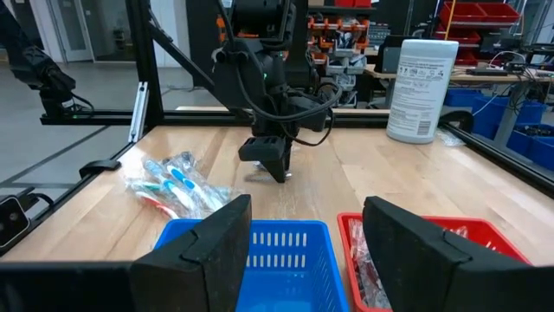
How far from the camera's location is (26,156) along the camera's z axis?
2.455m

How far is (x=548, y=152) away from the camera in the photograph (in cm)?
233.1

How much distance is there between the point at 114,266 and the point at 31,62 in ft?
2.656

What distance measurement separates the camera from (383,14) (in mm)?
3752

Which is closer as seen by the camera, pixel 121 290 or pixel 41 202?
pixel 121 290

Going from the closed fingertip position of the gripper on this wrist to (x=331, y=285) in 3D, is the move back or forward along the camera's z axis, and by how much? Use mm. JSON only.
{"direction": "forward", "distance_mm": 106}

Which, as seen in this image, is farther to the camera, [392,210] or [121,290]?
[392,210]

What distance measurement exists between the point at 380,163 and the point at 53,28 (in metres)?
5.979

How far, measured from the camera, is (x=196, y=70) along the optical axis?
64.9 cm

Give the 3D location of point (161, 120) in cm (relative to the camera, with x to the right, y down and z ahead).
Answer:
(-29.3, -9.4, 69.7)

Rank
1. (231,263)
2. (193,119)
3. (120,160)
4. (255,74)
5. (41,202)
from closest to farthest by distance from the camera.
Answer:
1. (231,263)
2. (255,74)
3. (41,202)
4. (120,160)
5. (193,119)

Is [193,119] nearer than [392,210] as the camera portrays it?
No

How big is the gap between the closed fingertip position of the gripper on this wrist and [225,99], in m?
0.242

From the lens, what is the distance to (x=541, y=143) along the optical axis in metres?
2.380

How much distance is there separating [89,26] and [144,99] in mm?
5346

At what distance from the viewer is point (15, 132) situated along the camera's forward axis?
116.58 inches

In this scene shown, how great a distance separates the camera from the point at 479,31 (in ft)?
11.719

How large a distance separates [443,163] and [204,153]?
18.23 inches

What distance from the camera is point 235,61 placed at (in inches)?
12.08

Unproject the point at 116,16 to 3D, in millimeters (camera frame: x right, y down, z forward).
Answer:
(-2755, -2406, 4698)

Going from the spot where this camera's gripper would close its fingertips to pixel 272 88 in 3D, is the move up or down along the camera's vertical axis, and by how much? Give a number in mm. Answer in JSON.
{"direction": "up", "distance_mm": 107}

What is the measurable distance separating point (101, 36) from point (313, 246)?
19.198ft

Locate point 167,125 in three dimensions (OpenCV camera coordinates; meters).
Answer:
(-0.280, -0.082, 0.703)

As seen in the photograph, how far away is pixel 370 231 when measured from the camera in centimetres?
9.4

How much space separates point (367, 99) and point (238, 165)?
9.824ft

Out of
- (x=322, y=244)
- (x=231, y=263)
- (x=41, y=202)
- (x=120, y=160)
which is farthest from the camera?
(x=120, y=160)

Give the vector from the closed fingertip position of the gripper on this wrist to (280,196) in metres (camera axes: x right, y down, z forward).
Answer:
(-0.008, 0.039, 0.311)
